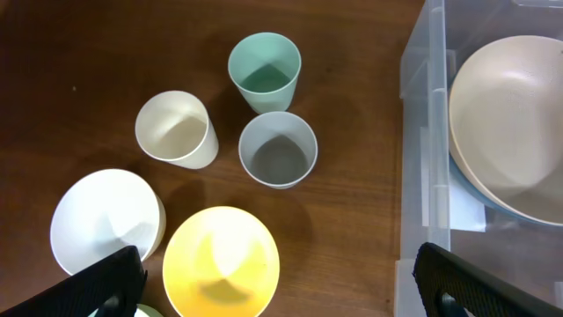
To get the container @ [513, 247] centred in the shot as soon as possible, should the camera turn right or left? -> right
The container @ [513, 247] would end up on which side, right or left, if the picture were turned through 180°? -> left
